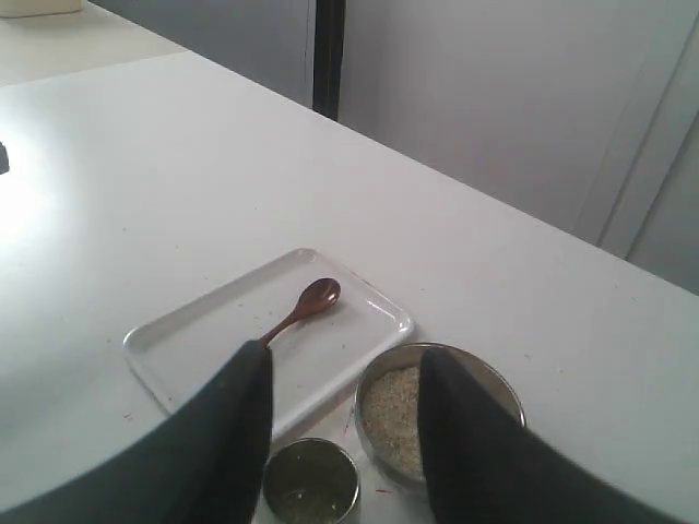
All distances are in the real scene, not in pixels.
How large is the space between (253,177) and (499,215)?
373mm

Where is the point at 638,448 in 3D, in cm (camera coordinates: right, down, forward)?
(26.6, 19.3, 49.9)

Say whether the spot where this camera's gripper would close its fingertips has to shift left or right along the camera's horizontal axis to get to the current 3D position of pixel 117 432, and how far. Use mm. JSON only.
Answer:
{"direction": "left", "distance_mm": 199}

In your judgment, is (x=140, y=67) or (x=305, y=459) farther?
(x=140, y=67)

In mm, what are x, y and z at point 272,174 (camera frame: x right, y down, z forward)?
(-119, -101, 843)

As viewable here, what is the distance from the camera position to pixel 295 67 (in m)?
1.476

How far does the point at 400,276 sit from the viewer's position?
65.6cm

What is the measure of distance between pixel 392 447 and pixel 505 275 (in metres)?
0.303

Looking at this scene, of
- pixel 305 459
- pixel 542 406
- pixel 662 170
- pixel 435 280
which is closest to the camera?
pixel 305 459

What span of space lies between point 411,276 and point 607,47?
597 millimetres

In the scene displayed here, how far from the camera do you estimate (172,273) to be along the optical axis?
0.644m

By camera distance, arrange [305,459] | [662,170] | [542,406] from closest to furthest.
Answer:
[305,459] → [542,406] → [662,170]

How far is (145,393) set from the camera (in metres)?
0.509

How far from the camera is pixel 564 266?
689 millimetres

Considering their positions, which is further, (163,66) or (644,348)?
(163,66)

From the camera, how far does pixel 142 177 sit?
0.819 m

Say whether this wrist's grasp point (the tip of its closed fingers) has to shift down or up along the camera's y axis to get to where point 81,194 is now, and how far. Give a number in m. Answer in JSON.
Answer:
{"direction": "up", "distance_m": 0.094}

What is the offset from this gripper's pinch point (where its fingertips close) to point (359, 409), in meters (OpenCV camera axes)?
(0.010, 0.111, 0.329)

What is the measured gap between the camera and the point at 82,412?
484 mm

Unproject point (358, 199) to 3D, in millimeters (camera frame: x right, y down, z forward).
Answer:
(15, -58, 792)

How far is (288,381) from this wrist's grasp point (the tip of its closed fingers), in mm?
424

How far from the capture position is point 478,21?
41.84 inches

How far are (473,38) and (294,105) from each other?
1.255ft

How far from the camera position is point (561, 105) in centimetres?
103.0

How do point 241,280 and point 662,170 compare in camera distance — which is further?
point 662,170

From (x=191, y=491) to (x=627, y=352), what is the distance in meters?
0.619

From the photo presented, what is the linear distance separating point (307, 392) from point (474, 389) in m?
0.448
